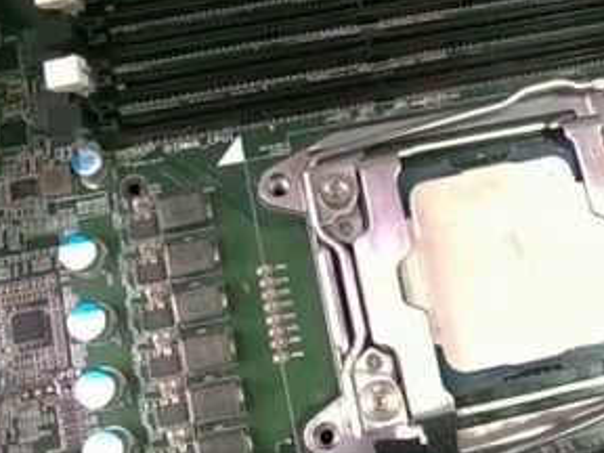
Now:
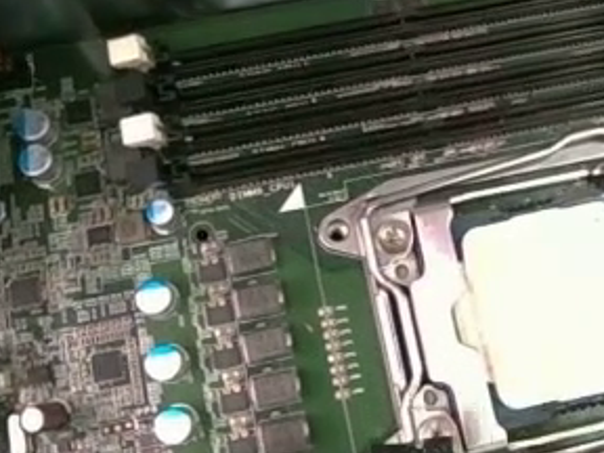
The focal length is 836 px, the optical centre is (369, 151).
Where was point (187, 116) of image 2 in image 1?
[121, 64]
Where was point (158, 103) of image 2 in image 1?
[86, 47]
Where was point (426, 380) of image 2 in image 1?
[370, 343]
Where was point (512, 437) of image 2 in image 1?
[460, 402]
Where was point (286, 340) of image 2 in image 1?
[221, 300]
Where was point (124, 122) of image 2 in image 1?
[48, 65]
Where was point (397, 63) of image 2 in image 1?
[345, 11]
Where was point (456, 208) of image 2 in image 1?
[404, 162]
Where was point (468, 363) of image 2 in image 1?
[415, 325]
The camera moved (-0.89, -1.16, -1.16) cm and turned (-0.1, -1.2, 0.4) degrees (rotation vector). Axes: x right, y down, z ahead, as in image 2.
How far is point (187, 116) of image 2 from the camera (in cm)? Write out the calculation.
In image 1: (121, 64)
Lens distortion: small
Without the rotation = (121, 64) rotated by (0.1, 1.2, -0.4) degrees = (139, 65)
Parallax in y = 65 - 116 = -51 px
Pixels from centre = 65 - 151 = -86 px
Depth = (focal length * move down - pixels from centre * move ahead) / parallax = (836 * (-1.16) - (-86) * (-1.16)) / (-51) = (-969.76 - 99.76) / (-51) = -1069.52 / (-51) = 21.0 cm
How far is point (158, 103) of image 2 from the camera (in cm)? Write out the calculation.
In image 1: (86, 47)
Lens distortion: small
Without the rotation = (86, 47) rotated by (0.1, 1.2, -0.4) degrees = (105, 48)
Parallax in y = 48 - 103 = -55 px
Pixels from centre = 48 - 151 = -103 px
Depth = (focal length * move down - pixels from centre * move ahead) / parallax = (836 * (-1.16) - (-103) * (-1.16)) / (-55) = (-969.76 - 119.48) / (-55) = -1089.24 / (-55) = 19.8 cm
